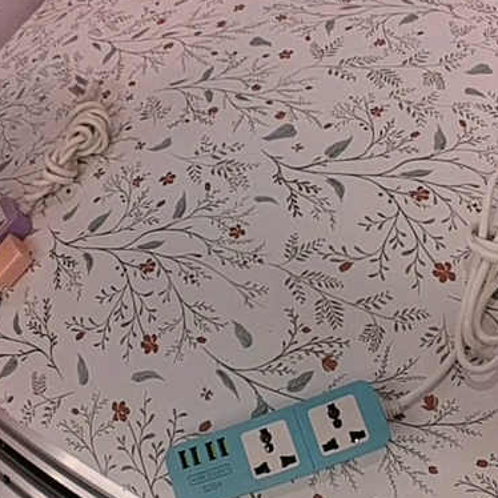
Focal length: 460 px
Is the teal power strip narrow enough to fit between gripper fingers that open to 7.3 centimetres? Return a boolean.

True

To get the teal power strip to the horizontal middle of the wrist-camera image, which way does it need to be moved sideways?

Left.

